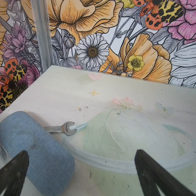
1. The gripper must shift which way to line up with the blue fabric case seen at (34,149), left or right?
It's left for the blue fabric case seen at (34,149).
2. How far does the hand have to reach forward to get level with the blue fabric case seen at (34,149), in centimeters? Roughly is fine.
About 5 centimeters.
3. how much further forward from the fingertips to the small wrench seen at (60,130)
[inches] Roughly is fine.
5 inches from the fingertips.
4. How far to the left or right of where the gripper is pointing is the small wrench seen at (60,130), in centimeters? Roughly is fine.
4 centimeters to the left, approximately.
